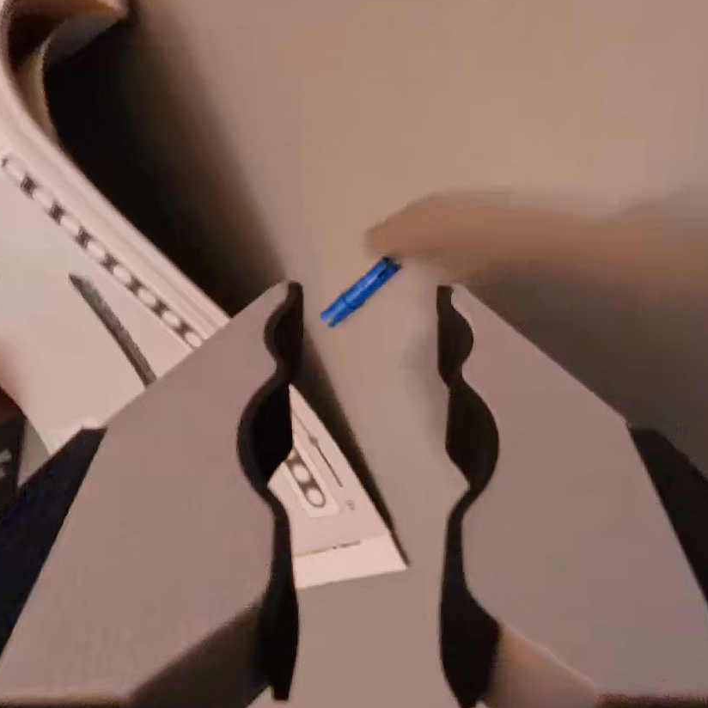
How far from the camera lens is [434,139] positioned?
0.16m

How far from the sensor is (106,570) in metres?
0.08

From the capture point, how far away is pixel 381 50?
157 mm

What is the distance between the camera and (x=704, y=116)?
13.0 centimetres

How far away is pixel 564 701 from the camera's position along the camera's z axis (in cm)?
6.4
